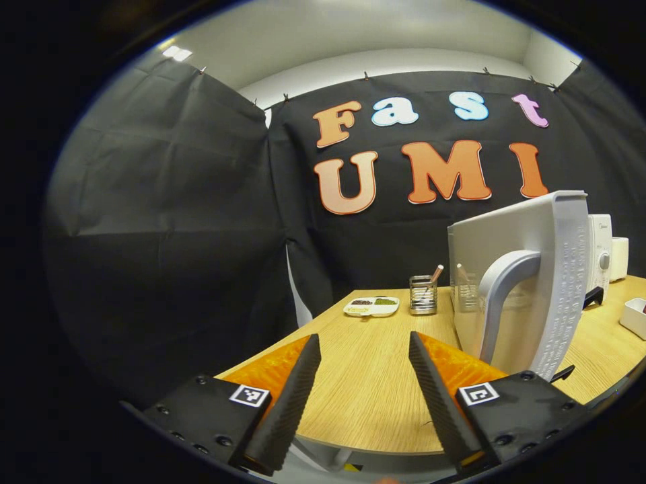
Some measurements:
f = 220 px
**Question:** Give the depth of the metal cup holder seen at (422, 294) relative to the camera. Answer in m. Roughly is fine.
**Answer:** about 0.54 m

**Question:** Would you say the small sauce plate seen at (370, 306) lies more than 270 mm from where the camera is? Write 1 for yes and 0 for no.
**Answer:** 1

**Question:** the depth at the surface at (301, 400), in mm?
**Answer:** about 85 mm

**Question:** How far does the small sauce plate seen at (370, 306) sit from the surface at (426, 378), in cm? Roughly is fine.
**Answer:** about 57 cm

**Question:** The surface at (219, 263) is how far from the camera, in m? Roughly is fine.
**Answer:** about 0.74 m

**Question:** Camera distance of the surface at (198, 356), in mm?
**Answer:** about 573 mm

